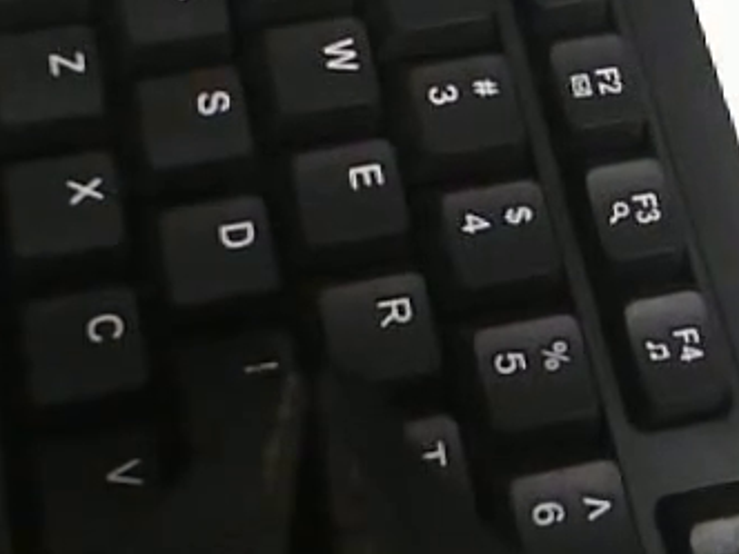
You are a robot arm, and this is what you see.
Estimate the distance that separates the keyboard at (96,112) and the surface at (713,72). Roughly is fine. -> Roughly 9 cm
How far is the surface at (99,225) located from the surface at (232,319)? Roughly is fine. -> Roughly 2 cm
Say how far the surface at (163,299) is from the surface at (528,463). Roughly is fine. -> Roughly 5 cm
